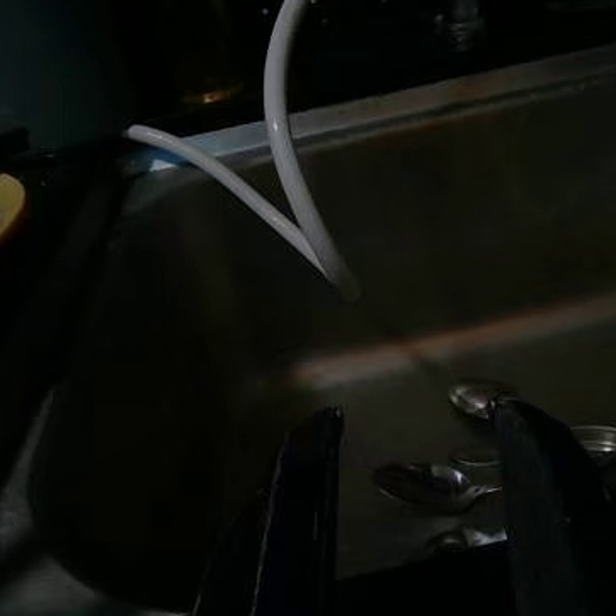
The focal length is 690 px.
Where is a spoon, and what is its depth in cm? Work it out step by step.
Location: (431, 487)
Opposite edges: (378, 468), (476, 501)
Apparent size = √((476 - 378)² + (501 - 468)²) = 103 px
Physical size ≈ 7.1 cm
Distance = focal length × physical size / apparent size = 690 × 7.1 / 103 = 47.6 cm
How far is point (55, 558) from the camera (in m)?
0.203
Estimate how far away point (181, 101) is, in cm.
49.5
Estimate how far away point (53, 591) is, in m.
0.189
